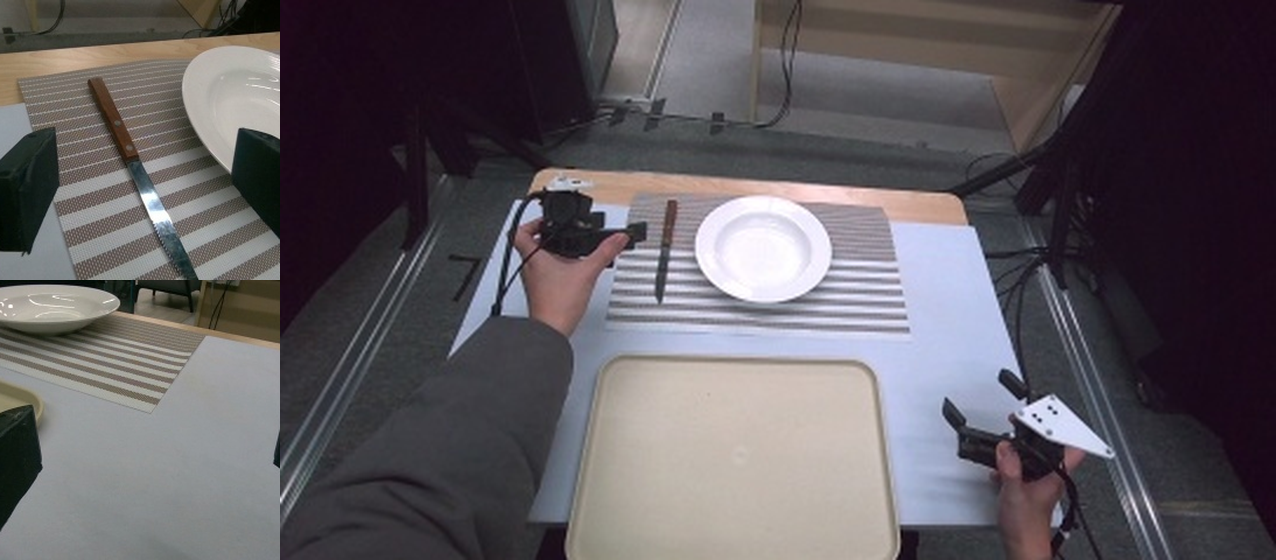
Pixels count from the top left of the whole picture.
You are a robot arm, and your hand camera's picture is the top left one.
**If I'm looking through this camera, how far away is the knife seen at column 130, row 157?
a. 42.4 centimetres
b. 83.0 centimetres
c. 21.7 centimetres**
c

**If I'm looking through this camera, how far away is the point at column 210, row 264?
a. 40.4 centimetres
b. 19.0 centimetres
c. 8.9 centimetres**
b

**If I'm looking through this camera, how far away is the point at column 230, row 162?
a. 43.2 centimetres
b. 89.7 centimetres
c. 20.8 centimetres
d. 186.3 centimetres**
c

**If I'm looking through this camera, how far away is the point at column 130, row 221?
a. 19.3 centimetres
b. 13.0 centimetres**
a

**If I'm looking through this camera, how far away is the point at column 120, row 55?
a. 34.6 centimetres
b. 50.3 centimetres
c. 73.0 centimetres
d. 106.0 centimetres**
a

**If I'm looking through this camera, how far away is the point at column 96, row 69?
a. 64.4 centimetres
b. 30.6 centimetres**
b

